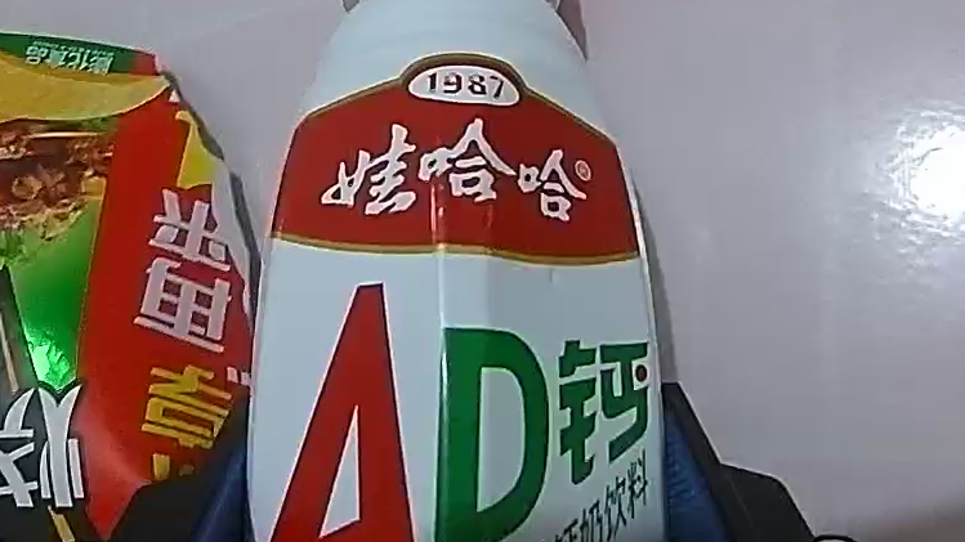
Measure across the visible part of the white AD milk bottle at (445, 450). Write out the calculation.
Actual size ≈ 5.3 cm
Endpoints: (250, 450), (660, 450)
Apparent size = 660 − 250 = 410 px
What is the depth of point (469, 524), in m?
0.08
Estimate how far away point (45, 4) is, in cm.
28.6
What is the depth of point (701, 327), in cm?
13.8
